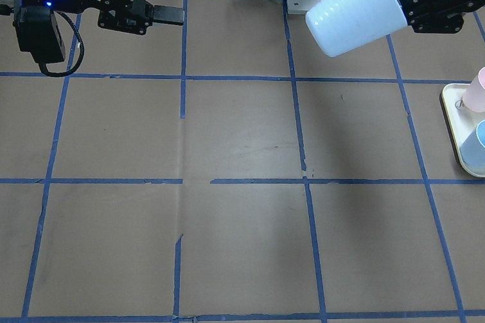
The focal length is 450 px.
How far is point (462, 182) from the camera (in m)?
0.87
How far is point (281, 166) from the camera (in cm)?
87.4
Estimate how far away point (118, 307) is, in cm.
73.7
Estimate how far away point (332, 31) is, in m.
0.46
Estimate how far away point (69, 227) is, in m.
0.80
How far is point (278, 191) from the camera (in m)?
0.85
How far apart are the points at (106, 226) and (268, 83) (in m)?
0.45
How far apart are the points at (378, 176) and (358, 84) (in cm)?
21.7
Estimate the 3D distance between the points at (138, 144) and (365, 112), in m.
0.48
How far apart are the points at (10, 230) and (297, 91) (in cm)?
62.1
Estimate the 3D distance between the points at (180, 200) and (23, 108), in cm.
37.7
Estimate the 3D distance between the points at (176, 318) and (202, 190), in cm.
22.4
